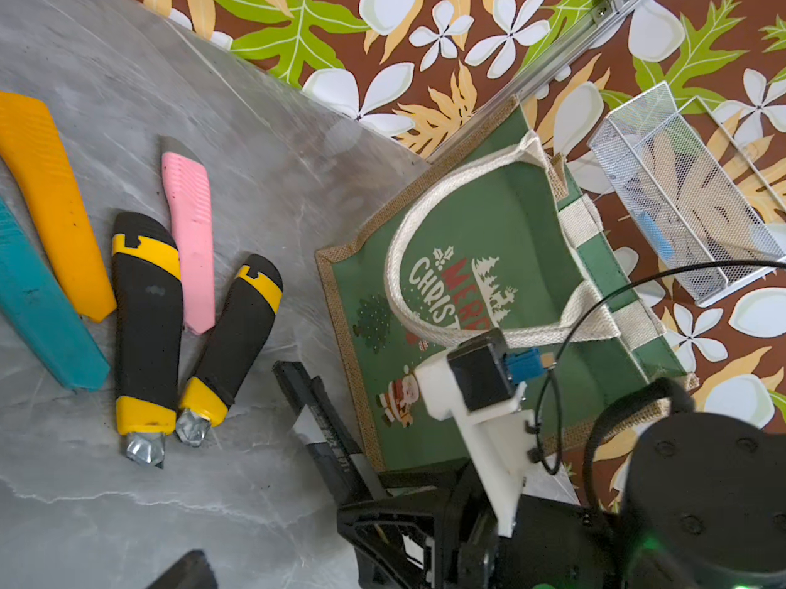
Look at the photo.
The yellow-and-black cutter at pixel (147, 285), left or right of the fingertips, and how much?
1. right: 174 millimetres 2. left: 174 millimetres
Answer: 2. left: 174 millimetres
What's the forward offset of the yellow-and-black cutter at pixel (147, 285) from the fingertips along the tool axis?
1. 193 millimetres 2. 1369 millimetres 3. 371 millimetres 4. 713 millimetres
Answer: 1. 193 millimetres
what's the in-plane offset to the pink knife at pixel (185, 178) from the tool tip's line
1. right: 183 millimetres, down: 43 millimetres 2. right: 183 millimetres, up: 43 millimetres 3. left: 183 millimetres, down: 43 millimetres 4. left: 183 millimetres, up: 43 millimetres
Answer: 4. left: 183 millimetres, up: 43 millimetres
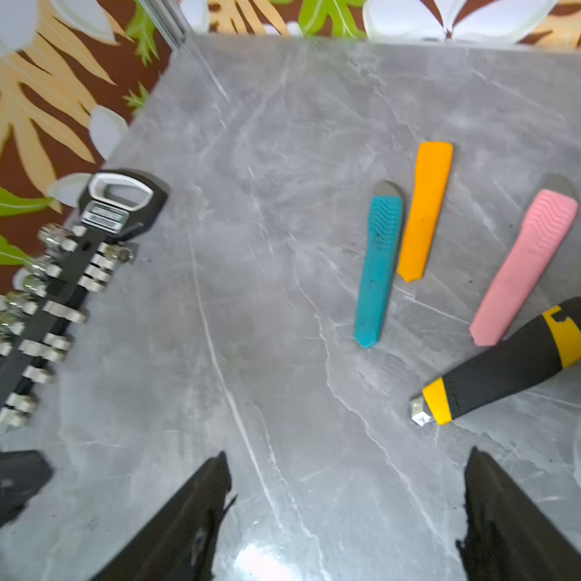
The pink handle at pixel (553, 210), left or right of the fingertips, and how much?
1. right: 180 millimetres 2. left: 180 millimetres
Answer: 1. right: 180 millimetres
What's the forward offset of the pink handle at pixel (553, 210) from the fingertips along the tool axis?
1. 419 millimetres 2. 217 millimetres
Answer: 2. 217 millimetres
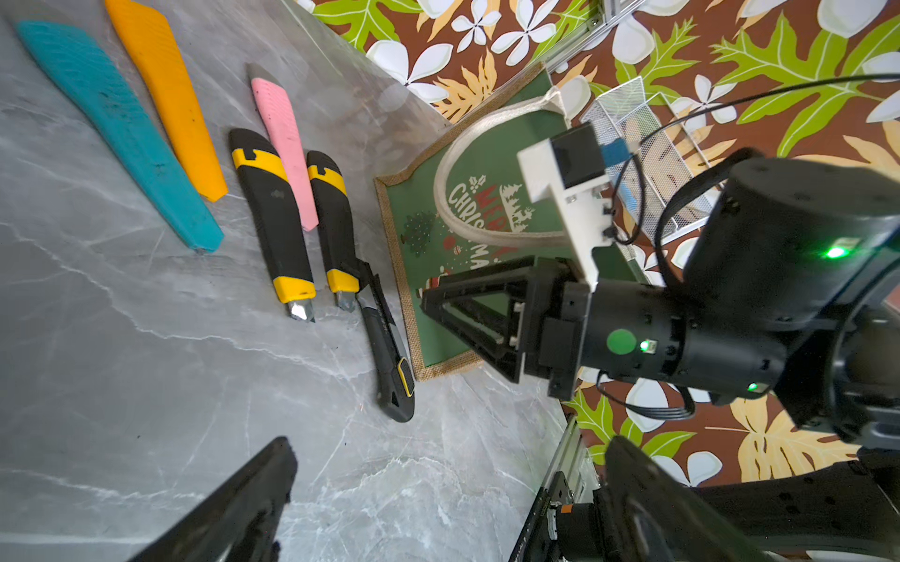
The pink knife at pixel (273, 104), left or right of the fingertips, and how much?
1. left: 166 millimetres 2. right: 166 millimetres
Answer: 1. left: 166 millimetres
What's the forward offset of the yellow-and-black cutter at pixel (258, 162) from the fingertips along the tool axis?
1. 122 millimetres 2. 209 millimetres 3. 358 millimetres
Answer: 2. 209 millimetres
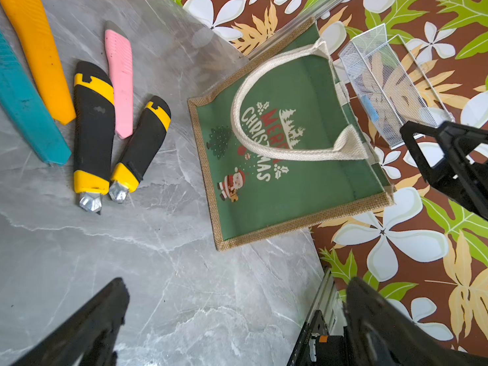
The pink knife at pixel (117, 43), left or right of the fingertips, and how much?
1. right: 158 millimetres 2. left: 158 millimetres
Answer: 2. left: 158 millimetres
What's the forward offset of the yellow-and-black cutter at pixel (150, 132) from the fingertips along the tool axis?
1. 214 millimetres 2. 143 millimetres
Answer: 1. 214 millimetres
